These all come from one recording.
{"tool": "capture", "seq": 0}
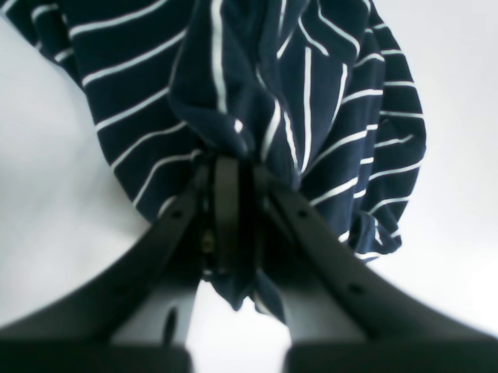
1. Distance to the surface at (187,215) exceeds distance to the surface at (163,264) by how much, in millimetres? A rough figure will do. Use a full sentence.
With the surface at (163,264) set to zero depth, the surface at (187,215) sits at 20 millimetres.
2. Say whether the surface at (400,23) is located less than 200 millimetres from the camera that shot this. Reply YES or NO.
NO
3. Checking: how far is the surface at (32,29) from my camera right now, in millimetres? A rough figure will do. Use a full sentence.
The surface at (32,29) has a depth from the camera of 162 millimetres.
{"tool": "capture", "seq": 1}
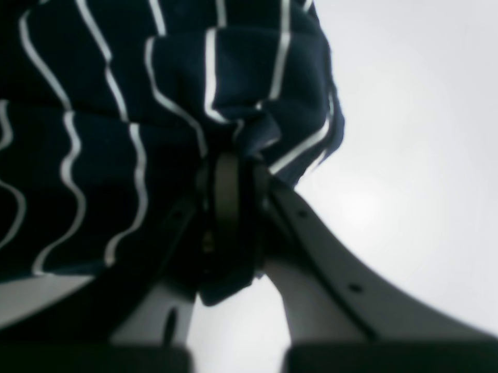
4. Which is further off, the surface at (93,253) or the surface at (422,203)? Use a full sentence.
Between the surface at (93,253) and the surface at (422,203), the one lying at greater depth is the surface at (422,203).
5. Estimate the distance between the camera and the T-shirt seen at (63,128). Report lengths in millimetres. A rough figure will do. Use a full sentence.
By my estimate, the T-shirt seen at (63,128) is 135 millimetres from the camera.
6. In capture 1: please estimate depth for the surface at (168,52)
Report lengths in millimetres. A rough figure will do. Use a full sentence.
The camera sees the surface at (168,52) at a depth of 132 millimetres.
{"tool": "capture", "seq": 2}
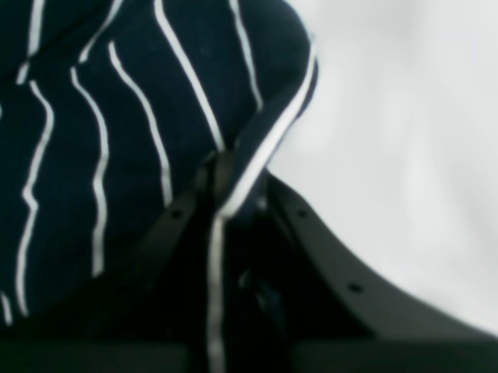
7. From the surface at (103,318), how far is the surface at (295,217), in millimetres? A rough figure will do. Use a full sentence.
The estimated distance from the surface at (295,217) to the surface at (103,318) is 53 millimetres.
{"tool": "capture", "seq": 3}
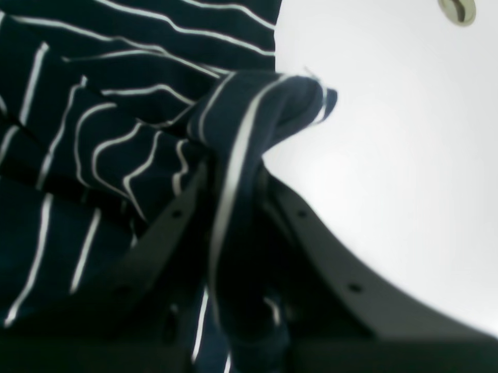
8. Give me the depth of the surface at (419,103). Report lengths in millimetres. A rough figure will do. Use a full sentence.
The estimated depth of the surface at (419,103) from the camera is 297 millimetres.
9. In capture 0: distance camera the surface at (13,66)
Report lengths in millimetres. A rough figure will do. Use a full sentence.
The picture puts the surface at (13,66) at a depth of 171 millimetres.
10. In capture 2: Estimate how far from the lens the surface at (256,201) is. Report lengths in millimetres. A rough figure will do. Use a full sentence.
The camera sees the surface at (256,201) at a depth of 97 millimetres.
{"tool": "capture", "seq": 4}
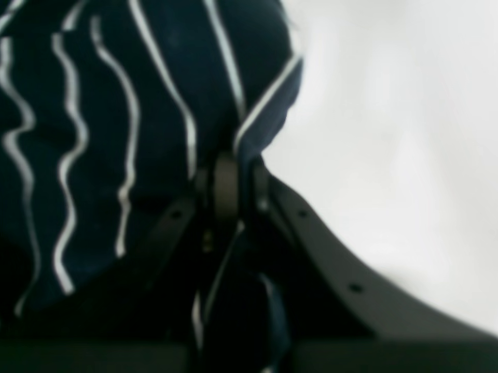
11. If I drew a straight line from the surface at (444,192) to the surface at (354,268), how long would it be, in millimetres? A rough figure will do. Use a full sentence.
In the real scene, the surface at (444,192) and the surface at (354,268) are separated by 110 millimetres, point to point.
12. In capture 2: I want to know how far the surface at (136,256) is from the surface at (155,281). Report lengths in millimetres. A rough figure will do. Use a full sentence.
Measured in 3D, the distance from the surface at (136,256) to the surface at (155,281) is 11 millimetres.
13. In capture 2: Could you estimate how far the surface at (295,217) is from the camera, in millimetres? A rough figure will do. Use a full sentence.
Measured from the camera, the surface at (295,217) is 82 millimetres away.
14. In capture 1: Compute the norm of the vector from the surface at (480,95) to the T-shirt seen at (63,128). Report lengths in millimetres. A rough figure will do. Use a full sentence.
The real-world distance between the surface at (480,95) and the T-shirt seen at (63,128) is approximately 278 millimetres.
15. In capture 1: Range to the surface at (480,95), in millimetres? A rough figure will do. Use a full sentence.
The surface at (480,95) appears at a camera distance of 216 millimetres.
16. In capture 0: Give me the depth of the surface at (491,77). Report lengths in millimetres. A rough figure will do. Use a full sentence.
The surface at (491,77) appears at a camera distance of 353 millimetres.
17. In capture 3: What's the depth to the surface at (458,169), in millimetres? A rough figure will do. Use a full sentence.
The z-distance from the camera to the surface at (458,169) is 316 millimetres.
